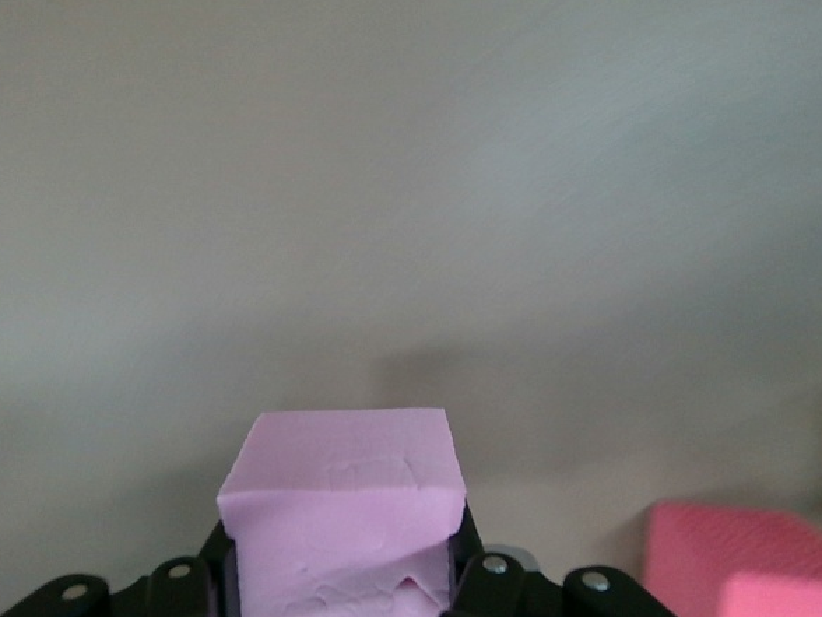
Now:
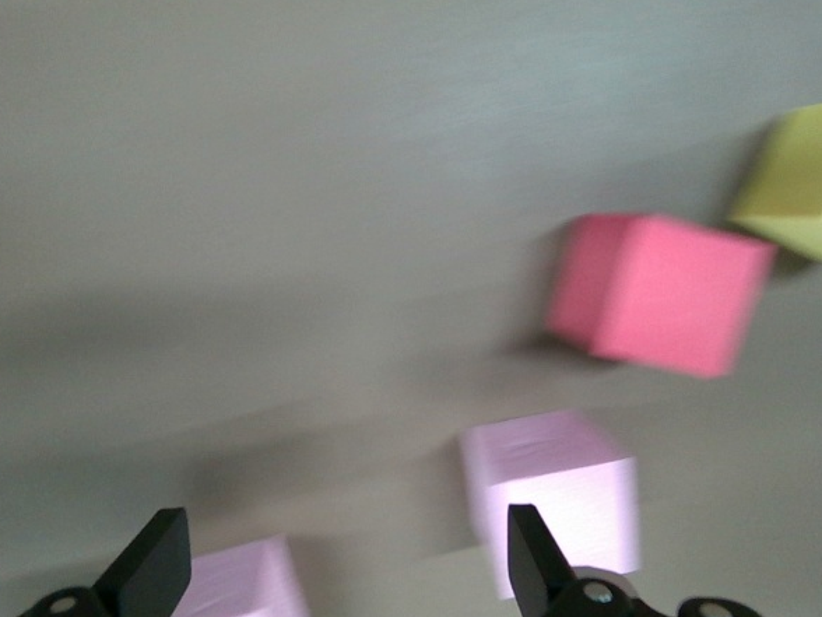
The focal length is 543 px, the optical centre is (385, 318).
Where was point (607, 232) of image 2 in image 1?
[703, 559]
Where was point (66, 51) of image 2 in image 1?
[103, 415]
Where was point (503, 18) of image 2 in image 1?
[538, 307]
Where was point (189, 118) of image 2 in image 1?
[224, 460]
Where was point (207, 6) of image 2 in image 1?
[228, 352]
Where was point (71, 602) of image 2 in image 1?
on the gripper
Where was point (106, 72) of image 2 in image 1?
[141, 429]
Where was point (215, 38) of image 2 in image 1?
[240, 380]
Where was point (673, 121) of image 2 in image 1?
[759, 377]
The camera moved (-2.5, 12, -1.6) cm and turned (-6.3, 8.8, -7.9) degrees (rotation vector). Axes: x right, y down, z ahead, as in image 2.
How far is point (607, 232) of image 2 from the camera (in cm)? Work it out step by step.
In image 1: (703, 559)
Lens distortion: small
With the camera's turn undone = (703, 559) rotated by (6.3, -8.8, 7.9) degrees = (562, 508)
Shift in y = 508 − 232 = 276 px
Pixels from centre = 508 − 318 = 190 px
Depth = (focal length × move down − pixels from centre × move ahead) ÷ shift = (543 × 12 − 190 × (-1.6)) ÷ 276 = (6516 − (-304)) ÷ 276 = 6820 ÷ 276 = 24.7 cm
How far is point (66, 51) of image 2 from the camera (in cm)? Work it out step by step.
In image 1: (103, 415)
Lens distortion: small
With the camera's turn undone = (103, 415) rotated by (6.3, -8.8, 7.9) degrees = (-17, 312)
Shift in y = 312 − 51 = 261 px
Pixels from centre = 312 − 318 = -6 px
Depth = (focal length × move down − pixels from centre × move ahead) ÷ shift = (543 × 12 − (-6) × (-1.6)) ÷ 261 = (6516 − 9.6) ÷ 261 = 6506.4 ÷ 261 = 24.9 cm
